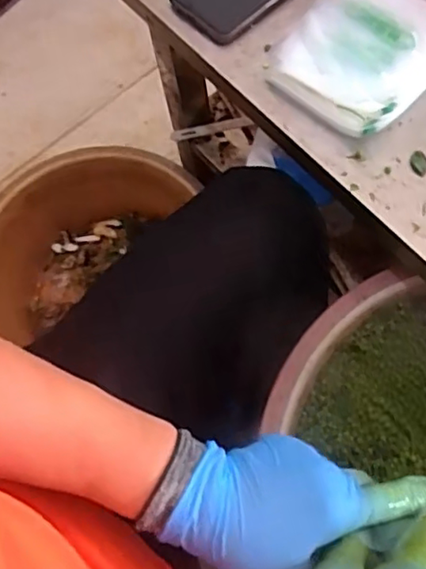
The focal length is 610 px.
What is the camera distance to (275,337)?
54.6 centimetres

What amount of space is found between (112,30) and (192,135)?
51.9 centimetres

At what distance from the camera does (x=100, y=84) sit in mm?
1120

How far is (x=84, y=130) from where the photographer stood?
3.495 feet

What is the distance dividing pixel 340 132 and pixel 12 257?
630 mm

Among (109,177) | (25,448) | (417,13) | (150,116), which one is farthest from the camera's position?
(150,116)

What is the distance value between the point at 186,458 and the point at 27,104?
921 millimetres

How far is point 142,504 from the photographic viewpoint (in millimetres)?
352

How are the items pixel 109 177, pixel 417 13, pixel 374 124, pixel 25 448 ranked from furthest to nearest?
pixel 109 177, pixel 417 13, pixel 374 124, pixel 25 448

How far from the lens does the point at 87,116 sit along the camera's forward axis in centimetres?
108.5

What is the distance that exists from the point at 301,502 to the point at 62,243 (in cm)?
67.8

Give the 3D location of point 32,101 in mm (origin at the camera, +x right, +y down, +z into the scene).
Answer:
(-330, -336, 1113)

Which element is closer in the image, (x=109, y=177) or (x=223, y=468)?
(x=223, y=468)

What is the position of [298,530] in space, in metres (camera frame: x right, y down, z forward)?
(0.050, 0.141, 0.358)

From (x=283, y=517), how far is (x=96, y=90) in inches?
36.84

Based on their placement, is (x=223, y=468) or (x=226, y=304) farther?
(x=226, y=304)

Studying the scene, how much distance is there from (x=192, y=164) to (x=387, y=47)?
0.37 metres

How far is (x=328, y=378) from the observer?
0.51 m

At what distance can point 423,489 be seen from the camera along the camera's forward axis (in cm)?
39.5

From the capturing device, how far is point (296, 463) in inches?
14.92

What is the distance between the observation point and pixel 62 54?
1154mm

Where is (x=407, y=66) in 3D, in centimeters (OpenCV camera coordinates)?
(15.7, -17.6, 46.9)
